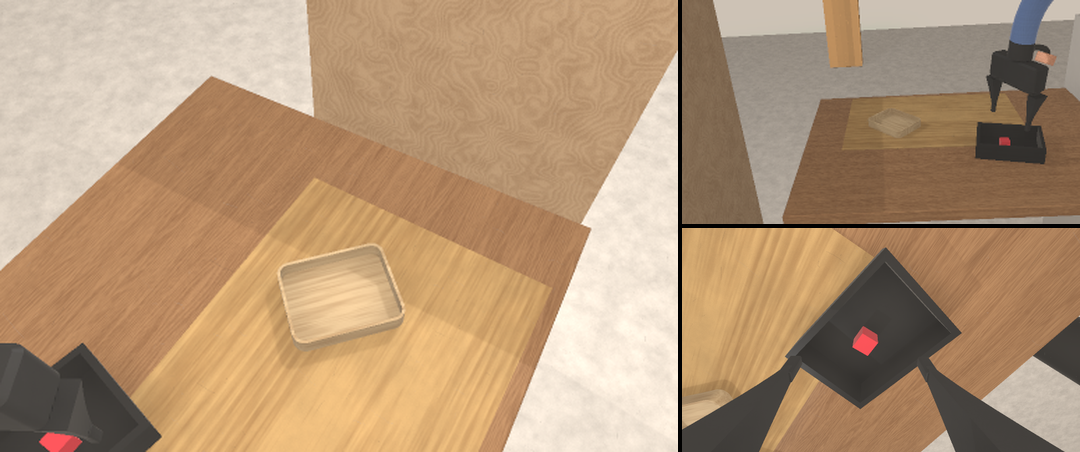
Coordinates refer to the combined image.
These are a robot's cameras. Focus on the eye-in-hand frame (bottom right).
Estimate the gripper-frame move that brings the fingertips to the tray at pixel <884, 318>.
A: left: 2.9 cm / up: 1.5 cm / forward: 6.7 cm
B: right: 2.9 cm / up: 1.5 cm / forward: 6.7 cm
B
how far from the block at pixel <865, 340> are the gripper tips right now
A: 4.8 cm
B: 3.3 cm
A
